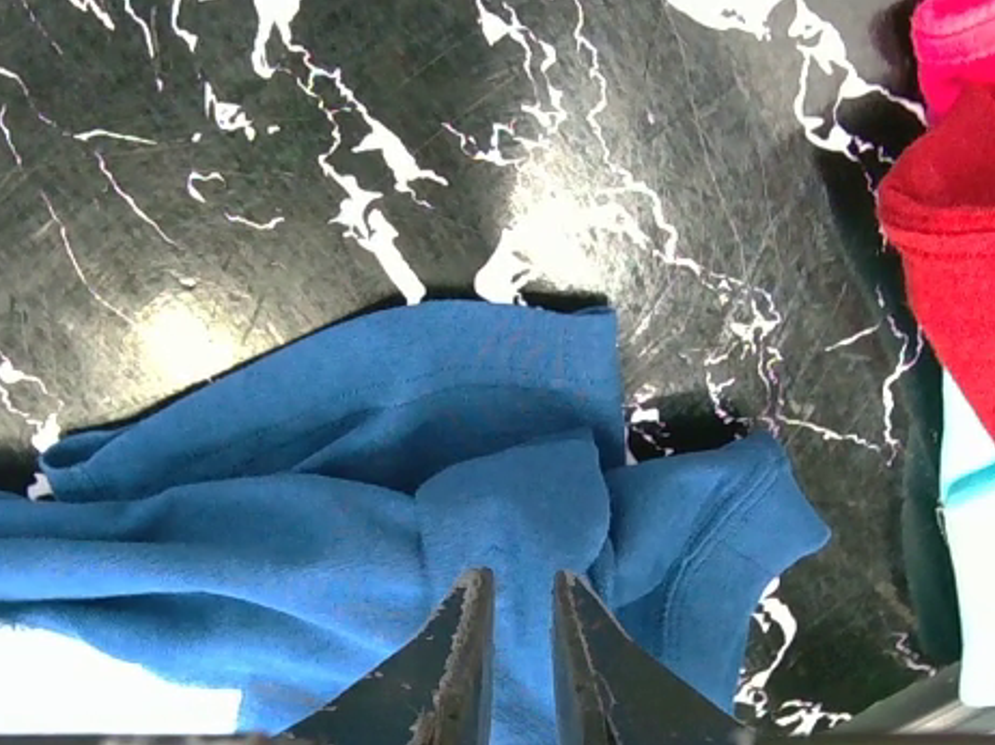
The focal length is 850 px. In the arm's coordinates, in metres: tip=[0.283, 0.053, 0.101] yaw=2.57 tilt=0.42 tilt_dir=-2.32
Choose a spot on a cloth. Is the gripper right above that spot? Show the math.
Cloth: at (250, 539)
Going straight down, the gripper lands at: (497, 418)
Offset right in the picture ~ -0.062 m
Offset up in the picture ~ -0.021 m
Picture right, in the arm's axes = (cos(yaw), sin(yaw)) = (cos(2.57), sin(2.57)) = (-0.841, 0.541)
Picture up, in the arm's axes = (-sin(yaw), cos(yaw)) = (-0.541, -0.841)
Move = offset right * picture right + offset up * picture up = -0.062 * (-0.841, 0.541) + (-0.021) * (-0.541, -0.841) = (0.064, -0.016) m
New position = tip + move = (0.283, 0.053) + (0.064, -0.016) = (0.347, 0.037) m
Length of the move = sqrt(0.064**2 + (-0.016)**2) = 0.066 m
Lined up (within 0.02 m)? 0.066 >= 0.02, so no
